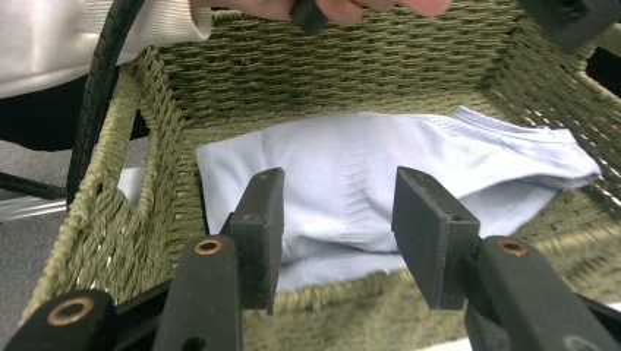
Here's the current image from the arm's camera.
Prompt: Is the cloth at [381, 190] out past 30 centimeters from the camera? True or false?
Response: false

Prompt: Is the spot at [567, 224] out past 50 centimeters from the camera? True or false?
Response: false

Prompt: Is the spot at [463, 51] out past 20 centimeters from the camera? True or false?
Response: true

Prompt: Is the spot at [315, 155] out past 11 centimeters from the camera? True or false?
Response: true

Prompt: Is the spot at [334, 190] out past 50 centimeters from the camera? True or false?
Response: false

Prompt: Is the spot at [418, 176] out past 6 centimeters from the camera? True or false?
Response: true

